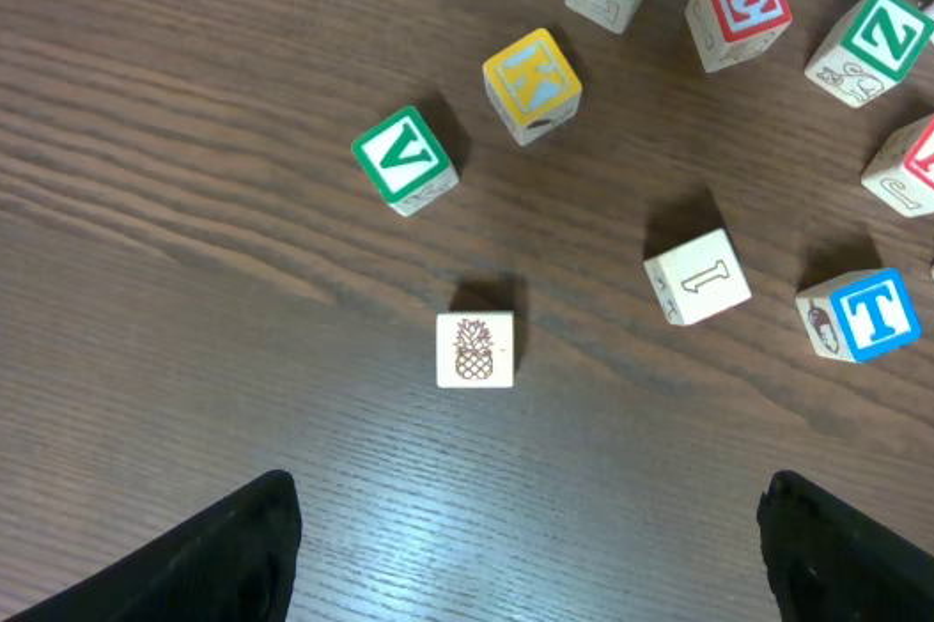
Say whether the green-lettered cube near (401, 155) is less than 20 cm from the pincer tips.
Yes.
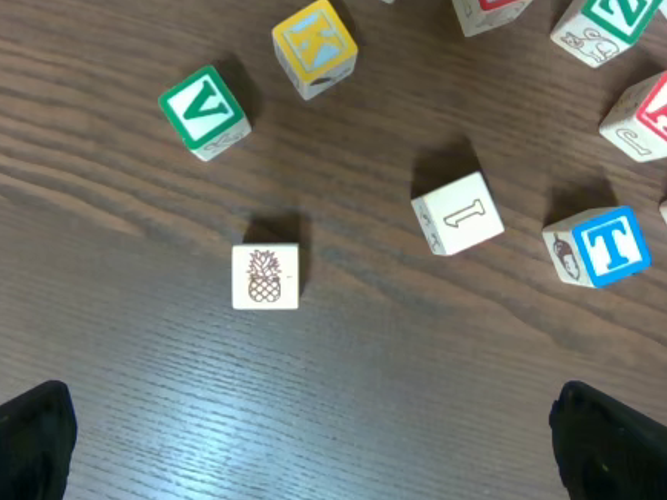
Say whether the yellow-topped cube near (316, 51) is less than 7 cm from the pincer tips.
No.
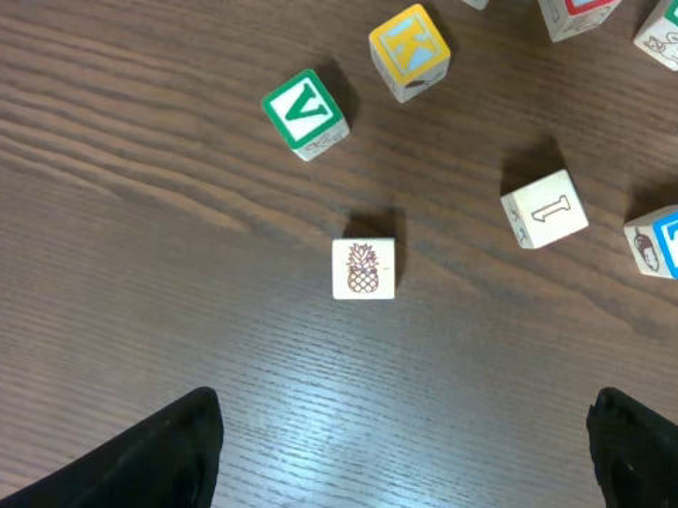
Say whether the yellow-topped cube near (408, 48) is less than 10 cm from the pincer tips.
No.
